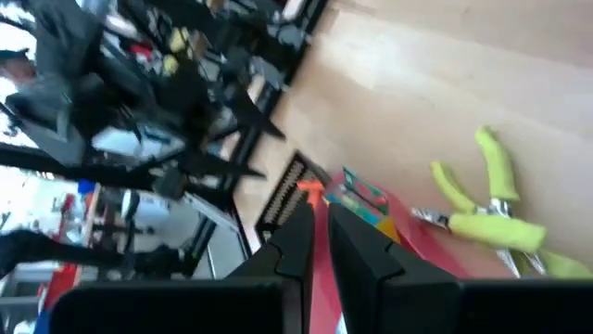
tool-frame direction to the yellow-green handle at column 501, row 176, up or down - Down
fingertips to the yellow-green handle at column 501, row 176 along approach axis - 13 cm
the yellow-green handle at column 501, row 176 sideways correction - Right: 16 cm
